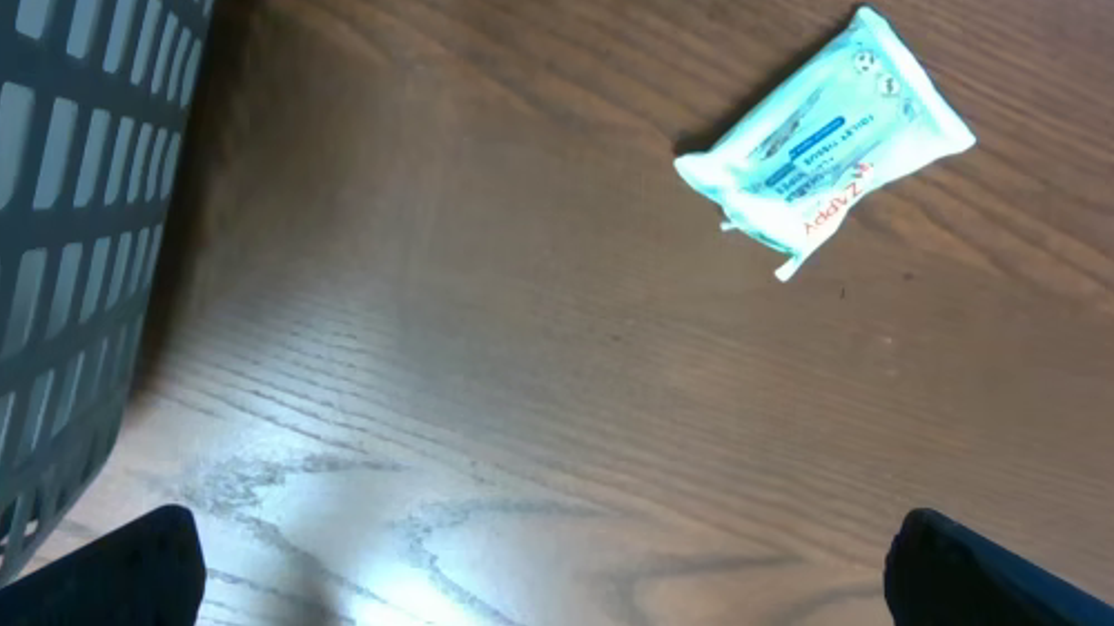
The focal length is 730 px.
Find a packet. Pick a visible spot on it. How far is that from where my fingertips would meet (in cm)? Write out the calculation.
Where the fingertips would meet: at (531, 549), depth ~ 9.5 cm
Packet: at (854, 123), depth ~ 34.1 cm
Forward = object depth - fingertip depth = 34.1 - 9.5 = 24.6 cm
Right of the fingertips ~ 15.0 cm
Down from the fingertips ~ -11.4 cm
Total distance = sqrt(forward**2 + right**2 + down**2) = sqrt(24.6**2 + 15.0**2 + (-11.4)**2) = 31.0 cm
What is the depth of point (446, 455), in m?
0.358
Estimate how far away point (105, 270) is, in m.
0.236
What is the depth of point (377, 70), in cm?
33.1
